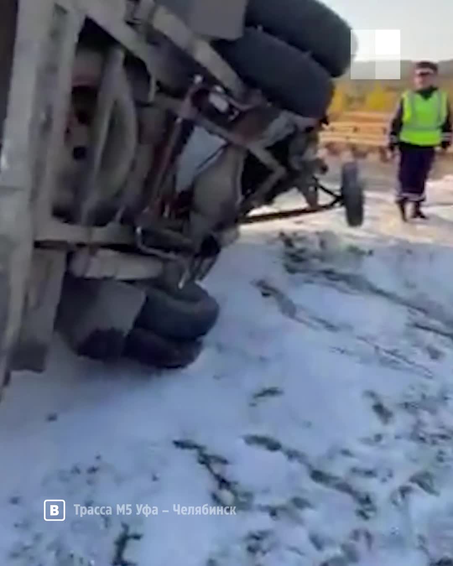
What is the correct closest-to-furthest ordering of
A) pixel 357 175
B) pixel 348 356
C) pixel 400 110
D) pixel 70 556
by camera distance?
pixel 70 556
pixel 348 356
pixel 357 175
pixel 400 110

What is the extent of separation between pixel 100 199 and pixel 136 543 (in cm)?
91

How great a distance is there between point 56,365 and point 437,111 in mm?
4048

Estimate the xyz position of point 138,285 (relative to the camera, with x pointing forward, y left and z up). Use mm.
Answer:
(3105, 243, -8)

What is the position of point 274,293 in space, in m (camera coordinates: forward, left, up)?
(4.02, -0.17, -0.04)

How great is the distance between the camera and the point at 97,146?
2758 millimetres

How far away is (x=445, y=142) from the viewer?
6.75 metres

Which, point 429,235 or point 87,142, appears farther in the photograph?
point 429,235

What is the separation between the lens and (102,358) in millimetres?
3072

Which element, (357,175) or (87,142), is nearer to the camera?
(87,142)

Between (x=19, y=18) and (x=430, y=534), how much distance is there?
1498 millimetres

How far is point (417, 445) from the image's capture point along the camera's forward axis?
3.06m

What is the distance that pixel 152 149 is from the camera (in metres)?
3.03

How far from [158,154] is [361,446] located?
37.6 inches

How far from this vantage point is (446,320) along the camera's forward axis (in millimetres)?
4094

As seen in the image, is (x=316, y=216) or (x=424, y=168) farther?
(x=424, y=168)

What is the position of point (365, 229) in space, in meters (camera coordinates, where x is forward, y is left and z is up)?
(5.31, -0.66, 0.25)

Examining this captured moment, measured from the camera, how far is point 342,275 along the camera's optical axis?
4344 mm

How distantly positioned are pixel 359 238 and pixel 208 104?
1959 mm

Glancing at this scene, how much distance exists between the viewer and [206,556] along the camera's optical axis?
245 centimetres

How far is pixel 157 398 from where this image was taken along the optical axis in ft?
10.2

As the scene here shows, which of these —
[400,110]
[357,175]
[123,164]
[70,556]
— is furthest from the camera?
[400,110]

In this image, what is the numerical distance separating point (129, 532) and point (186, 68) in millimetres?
1222
